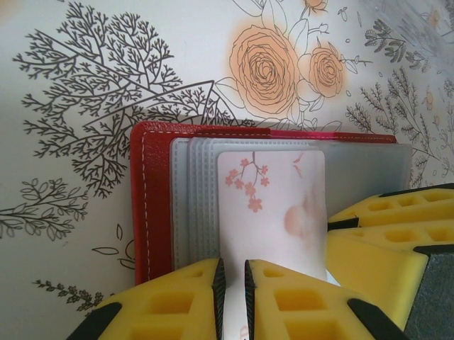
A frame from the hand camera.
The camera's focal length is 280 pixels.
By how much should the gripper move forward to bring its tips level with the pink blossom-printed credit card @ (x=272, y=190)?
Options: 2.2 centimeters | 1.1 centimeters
2.2 centimeters
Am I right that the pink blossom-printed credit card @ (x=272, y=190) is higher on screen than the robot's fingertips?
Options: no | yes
yes
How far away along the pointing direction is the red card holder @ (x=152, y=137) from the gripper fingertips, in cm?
1.3 centimeters.
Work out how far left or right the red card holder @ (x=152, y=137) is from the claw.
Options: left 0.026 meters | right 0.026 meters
left 0.026 meters
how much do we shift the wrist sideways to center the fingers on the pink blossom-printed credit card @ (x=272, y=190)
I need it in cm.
Right 1.4 centimeters.
